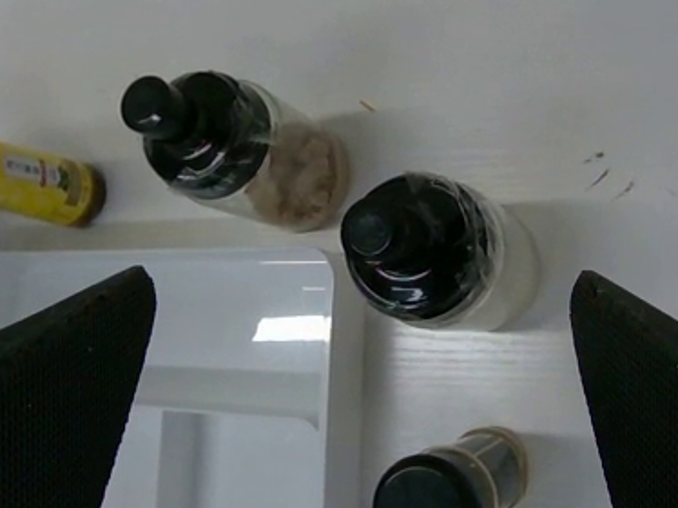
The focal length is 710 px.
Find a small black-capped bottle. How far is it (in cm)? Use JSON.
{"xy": [437, 256], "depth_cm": 25.7}
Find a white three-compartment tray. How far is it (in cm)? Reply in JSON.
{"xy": [232, 492], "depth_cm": 39.6}
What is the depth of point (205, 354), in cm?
42.2
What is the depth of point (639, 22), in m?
0.365
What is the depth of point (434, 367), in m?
0.371
